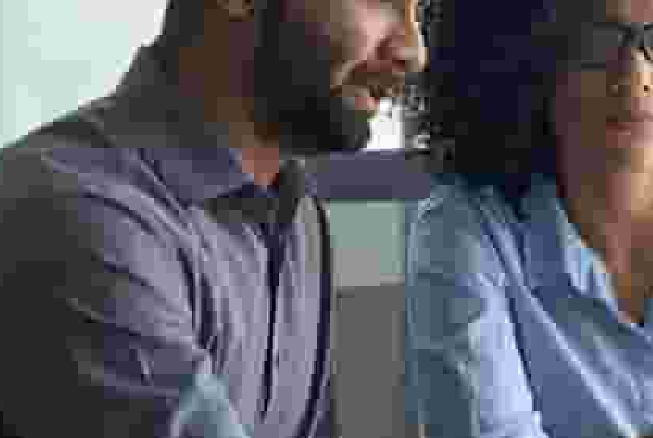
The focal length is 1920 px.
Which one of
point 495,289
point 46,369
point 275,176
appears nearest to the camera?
point 46,369

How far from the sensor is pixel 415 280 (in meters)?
2.29

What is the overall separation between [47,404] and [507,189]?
1047 mm

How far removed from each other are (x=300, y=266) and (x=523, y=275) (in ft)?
1.55

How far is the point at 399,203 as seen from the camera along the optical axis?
3.15m

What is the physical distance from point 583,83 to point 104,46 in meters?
0.72

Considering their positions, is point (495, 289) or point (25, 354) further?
point (495, 289)

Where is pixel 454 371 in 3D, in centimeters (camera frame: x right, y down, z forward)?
(14, 17, 215)

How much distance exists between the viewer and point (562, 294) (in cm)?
232

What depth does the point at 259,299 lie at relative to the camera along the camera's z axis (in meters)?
1.81

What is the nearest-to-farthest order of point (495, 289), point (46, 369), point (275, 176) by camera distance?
point (46, 369)
point (275, 176)
point (495, 289)

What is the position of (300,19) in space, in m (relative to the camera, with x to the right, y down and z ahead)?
(-0.02, -0.18, 1.78)

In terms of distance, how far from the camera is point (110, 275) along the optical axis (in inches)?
59.7

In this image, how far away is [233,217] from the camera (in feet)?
5.87

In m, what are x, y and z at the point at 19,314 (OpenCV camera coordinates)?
(-0.24, 0.08, 1.53)

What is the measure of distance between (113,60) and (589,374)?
34.3 inches

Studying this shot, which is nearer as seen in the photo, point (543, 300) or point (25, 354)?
point (25, 354)

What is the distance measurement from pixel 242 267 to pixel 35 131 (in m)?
0.23

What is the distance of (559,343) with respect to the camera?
89.7 inches

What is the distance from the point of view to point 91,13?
2.69 metres

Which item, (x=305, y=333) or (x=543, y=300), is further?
(x=543, y=300)

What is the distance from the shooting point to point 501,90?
2562mm

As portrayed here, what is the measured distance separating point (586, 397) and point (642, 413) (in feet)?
0.26
